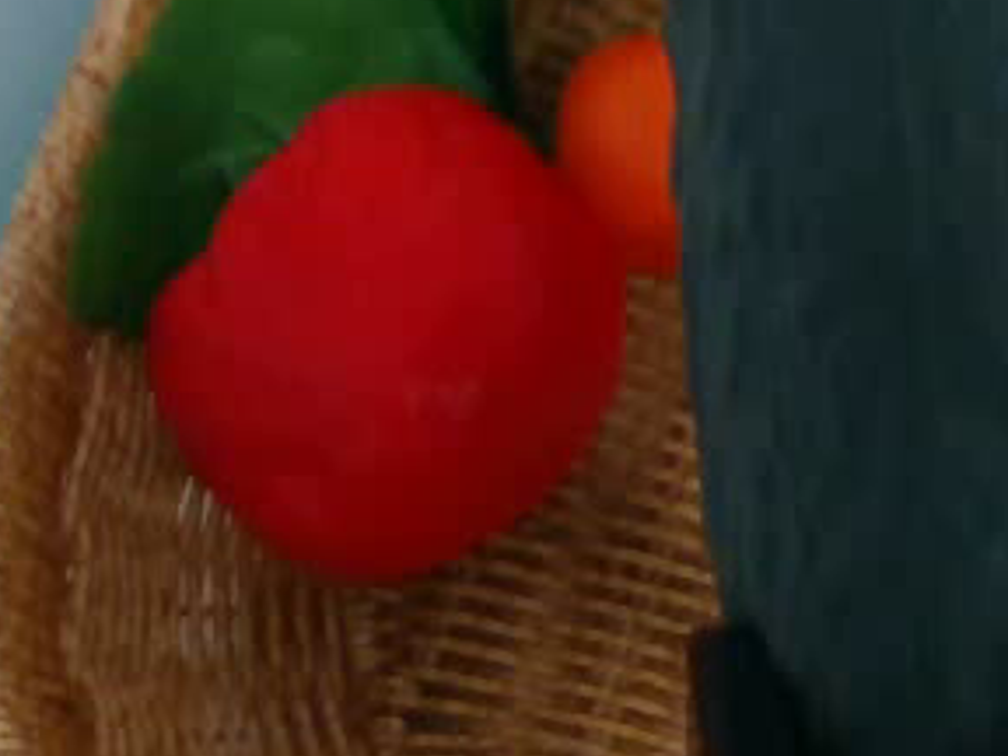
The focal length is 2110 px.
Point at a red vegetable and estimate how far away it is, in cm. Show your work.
Location: (386, 348)
Edges: (228, 508), (557, 179)
Apparent size = √((557 - 228)² + (508 - 179)²) = 465 px
Actual size ≈ 7.9 cm
Depth = focal length · actual size / apparent size = 2110 · 7.9 / 465 = 35.8 cm
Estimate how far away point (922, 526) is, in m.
0.171
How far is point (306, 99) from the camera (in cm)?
35.9
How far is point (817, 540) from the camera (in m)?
0.173
